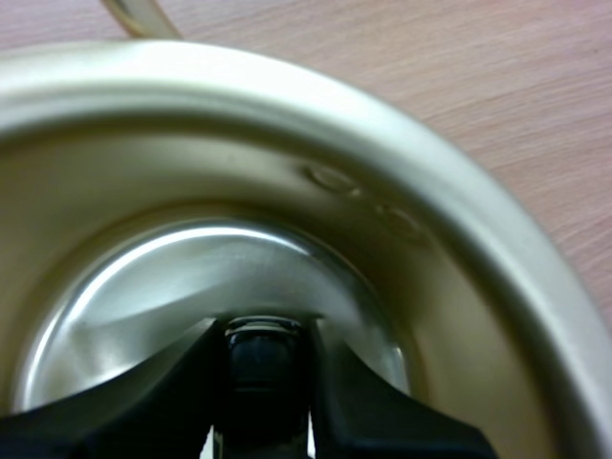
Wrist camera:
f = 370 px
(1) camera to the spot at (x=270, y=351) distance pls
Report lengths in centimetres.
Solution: about 10.2 centimetres
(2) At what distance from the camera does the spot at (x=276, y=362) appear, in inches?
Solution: about 4.0 inches
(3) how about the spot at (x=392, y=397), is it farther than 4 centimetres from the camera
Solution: yes
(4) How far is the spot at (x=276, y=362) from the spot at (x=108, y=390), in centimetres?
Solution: about 4.5 centimetres
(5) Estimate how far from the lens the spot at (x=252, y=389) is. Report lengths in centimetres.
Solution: about 10.1 centimetres
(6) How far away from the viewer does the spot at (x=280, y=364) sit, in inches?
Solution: about 4.0 inches
